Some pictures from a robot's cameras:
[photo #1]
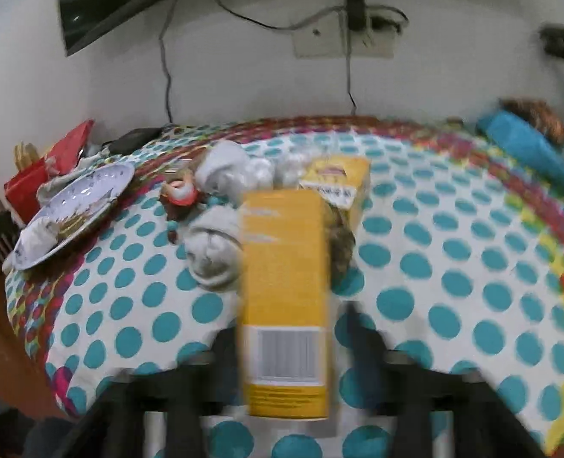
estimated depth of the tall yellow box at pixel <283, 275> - 10.1 centimetres.
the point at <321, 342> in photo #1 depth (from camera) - 9.0 centimetres.
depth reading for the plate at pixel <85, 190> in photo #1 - 39.3 centimetres.
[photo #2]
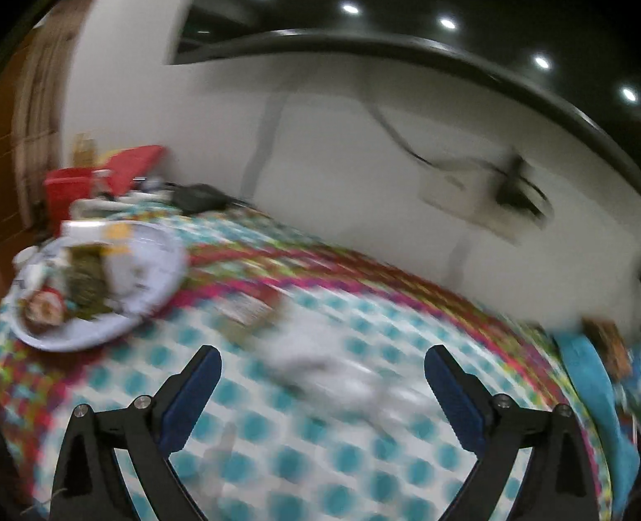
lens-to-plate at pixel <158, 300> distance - 19.5 centimetres.
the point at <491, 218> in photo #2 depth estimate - 30.8 centimetres.
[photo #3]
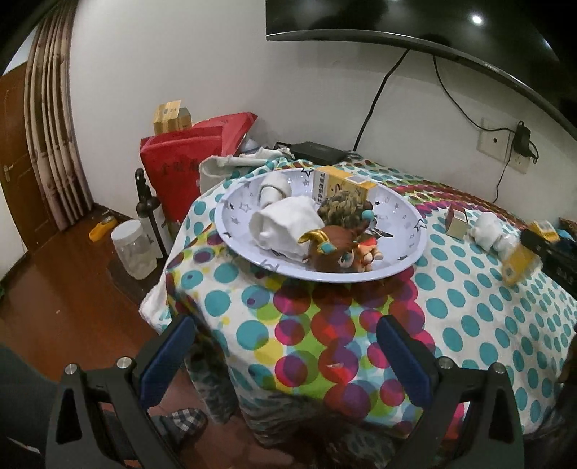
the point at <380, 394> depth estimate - 11.3 centimetres.
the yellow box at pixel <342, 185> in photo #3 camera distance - 26.2 centimetres.
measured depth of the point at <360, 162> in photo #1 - 23.3 centimetres.
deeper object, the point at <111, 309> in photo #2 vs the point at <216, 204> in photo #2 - The point at <216, 204> in photo #2.
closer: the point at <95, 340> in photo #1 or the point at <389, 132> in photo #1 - The point at <95, 340> in photo #1.
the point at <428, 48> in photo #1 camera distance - 31.5 centimetres.
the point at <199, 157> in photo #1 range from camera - 31.4 centimetres.
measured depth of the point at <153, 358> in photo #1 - 14.4 centimetres.
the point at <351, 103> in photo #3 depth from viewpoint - 43.0 centimetres.
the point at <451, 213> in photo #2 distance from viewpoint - 33.7 centimetres.
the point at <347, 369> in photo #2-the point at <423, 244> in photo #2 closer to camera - The point at <347, 369> in photo #2.
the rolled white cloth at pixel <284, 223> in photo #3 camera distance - 19.8 centimetres.
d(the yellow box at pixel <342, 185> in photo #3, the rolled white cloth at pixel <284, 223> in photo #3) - 11.2 centimetres.
